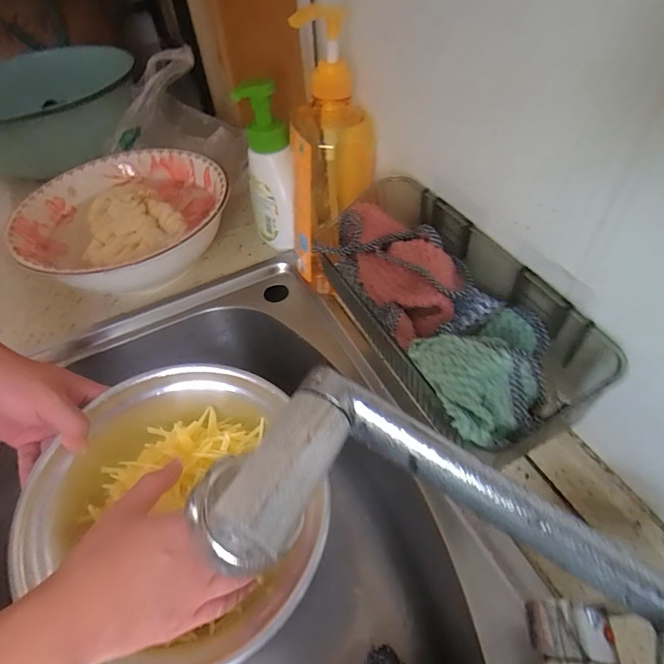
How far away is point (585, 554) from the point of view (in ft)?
0.530

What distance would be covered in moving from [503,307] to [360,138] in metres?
0.196

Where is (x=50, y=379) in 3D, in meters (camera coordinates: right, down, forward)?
(-0.251, 0.042, 0.378)

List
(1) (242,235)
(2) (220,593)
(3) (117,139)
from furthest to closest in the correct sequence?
1. (3) (117,139)
2. (1) (242,235)
3. (2) (220,593)

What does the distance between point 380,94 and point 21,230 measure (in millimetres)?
549

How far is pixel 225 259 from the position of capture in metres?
0.562

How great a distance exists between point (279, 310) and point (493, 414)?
316 millimetres

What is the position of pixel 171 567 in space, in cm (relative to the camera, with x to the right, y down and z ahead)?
(-11.1, 16.2, 29.1)

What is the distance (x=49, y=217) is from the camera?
54.6cm

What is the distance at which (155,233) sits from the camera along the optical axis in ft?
1.689

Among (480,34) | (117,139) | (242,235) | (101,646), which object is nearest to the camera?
(101,646)

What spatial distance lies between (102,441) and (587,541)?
42.8 centimetres

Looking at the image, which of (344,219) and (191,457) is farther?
(191,457)

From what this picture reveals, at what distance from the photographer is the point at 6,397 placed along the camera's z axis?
352mm

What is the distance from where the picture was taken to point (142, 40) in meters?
1.035

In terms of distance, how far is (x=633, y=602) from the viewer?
0.165m

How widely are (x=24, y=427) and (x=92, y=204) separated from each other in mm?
324

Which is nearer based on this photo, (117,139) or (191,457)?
(191,457)

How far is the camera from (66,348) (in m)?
0.485

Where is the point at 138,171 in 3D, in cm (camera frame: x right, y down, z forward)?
(-27.6, -22.9, 60.2)

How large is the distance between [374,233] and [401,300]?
0.276 feet

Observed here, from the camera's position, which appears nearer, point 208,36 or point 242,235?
point 242,235

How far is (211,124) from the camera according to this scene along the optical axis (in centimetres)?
66.8
